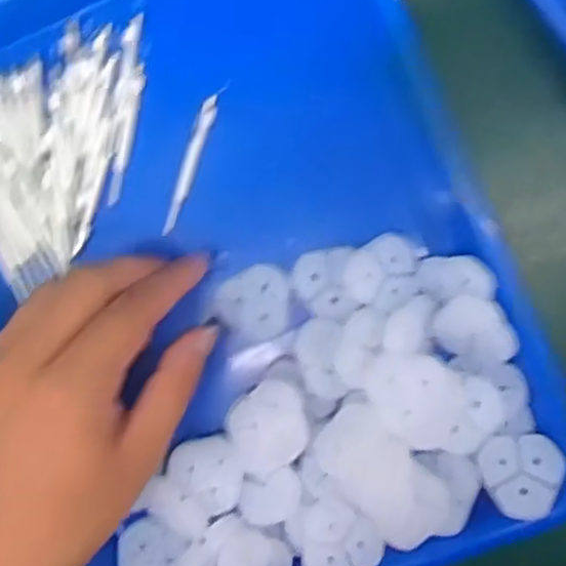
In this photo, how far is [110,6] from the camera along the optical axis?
354mm

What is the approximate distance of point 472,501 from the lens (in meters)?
0.337

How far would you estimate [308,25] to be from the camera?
1.111 feet

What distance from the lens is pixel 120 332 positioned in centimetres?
30.8

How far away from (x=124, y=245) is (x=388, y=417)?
0.502ft

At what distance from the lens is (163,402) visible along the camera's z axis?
322mm

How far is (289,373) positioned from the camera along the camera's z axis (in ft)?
1.152

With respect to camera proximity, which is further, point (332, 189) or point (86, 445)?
point (332, 189)

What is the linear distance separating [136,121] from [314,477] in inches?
7.62

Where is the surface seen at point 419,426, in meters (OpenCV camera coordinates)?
(0.060, 0.062, 0.329)

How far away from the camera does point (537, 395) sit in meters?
0.337

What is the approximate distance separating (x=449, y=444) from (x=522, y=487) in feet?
0.121

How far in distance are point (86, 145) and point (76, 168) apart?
0.013m

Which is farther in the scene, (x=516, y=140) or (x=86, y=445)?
(x=516, y=140)

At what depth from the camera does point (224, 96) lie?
13.92 inches

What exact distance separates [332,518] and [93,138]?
0.216 m

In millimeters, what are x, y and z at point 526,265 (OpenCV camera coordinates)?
(122, -10, 370)

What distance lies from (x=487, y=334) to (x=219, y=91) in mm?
171

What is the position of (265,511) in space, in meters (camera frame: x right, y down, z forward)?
(-0.009, 0.108, 0.355)

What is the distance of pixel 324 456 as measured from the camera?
346 millimetres

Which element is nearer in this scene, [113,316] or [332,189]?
[113,316]
